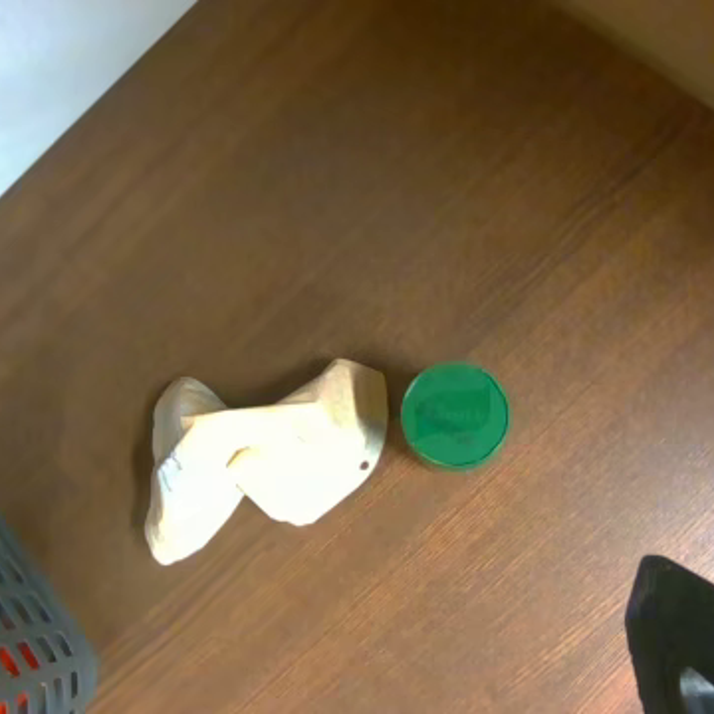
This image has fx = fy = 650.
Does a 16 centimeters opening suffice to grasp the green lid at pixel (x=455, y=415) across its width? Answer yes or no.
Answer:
yes
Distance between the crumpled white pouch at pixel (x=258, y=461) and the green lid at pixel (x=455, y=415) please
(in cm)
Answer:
14
